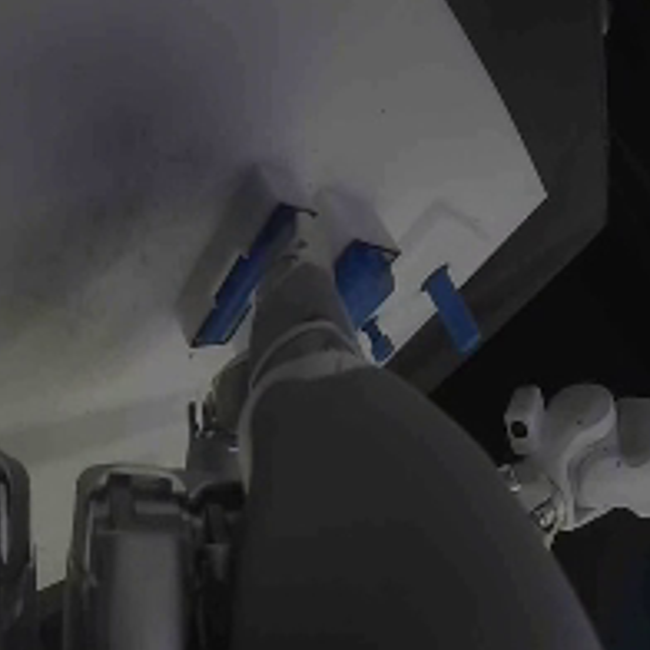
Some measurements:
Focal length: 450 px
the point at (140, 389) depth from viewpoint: 0.172m
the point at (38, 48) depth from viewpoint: 0.067m
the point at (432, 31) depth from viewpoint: 0.130m
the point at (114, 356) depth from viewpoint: 0.146m
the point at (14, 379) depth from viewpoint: 0.117m
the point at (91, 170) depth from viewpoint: 0.092m
